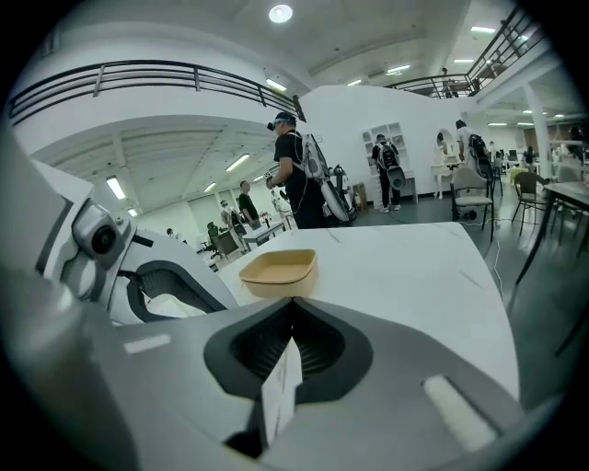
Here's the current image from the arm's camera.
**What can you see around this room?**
I can see a white table with a shallow container on it, several people, some chairs, ceiling lights and a balcony railing.

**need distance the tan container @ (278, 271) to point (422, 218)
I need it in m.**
2.98

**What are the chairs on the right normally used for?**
Chairs are normally used for sitting on.

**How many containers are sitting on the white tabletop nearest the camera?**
There is one container on the white tabletop.

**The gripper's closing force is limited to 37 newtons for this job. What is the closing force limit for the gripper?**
The gripper's closing force is limited to 37 newtons.

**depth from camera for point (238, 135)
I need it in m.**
2.94

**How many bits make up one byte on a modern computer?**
Eight bits

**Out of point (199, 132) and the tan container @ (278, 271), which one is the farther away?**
point (199, 132)

